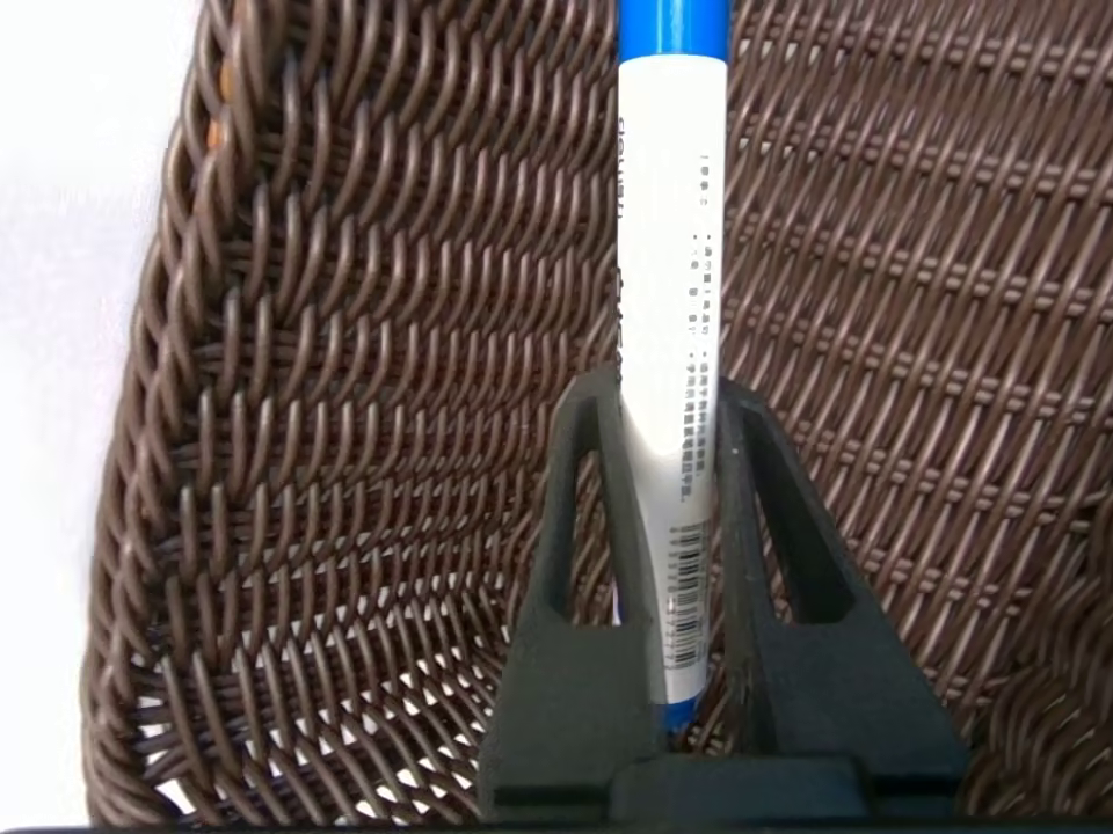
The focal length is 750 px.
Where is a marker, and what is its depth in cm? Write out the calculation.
Location: (667, 421)
Edges: (619, 365), (718, 366)
Span in the image = sqrt((718 - 619)^2 + (366 - 365)^2) = 99 px
Actual span: about 1.5 cm
Distance = focal length * actual span / span in the image = 750 * 1.5 / 99 = 11.4 cm
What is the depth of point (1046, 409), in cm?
14.7
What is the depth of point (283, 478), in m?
0.157
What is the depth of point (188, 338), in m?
0.131
